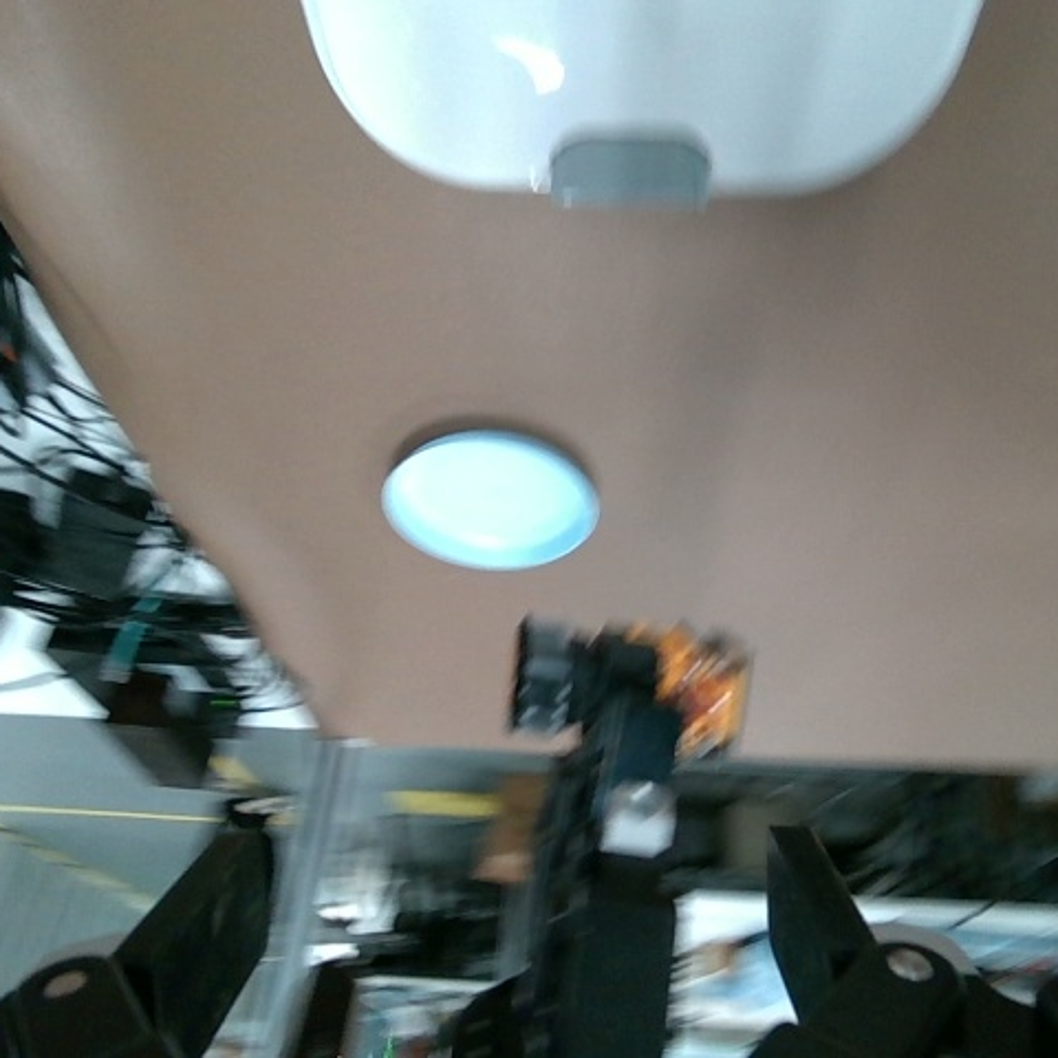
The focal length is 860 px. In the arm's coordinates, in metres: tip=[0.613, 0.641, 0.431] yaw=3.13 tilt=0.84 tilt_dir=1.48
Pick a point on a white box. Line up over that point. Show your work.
White box: at (633, 78)
Going straight down, the gripper lands at: (600, 99)
Offset right in the image: about 0.012 m
Offset up in the image: about 0.008 m
Image right, in the arm's axes = (cos(yaw), sin(yaw)) = (cos(3.13), sin(3.13)) = (-1.000, 0.012)
Image up, in the arm's axes = (-sin(yaw), cos(yaw)) = (-0.012, -1.000)
Move = offset right * image right + offset up * image up = 0.012 * (-1.000, 0.012) + 0.008 * (-0.012, -1.000) = (-0.012, -0.008) m
Goal = tip + move = (0.613, 0.641) + (-0.012, -0.008) = (0.601, 0.633) m
Distance to move = sqrt((-0.012)^2 + (-0.008)^2) = 0.014 m
Lined up already (within 0.02 m)? 0.014 < 0.02, so yes
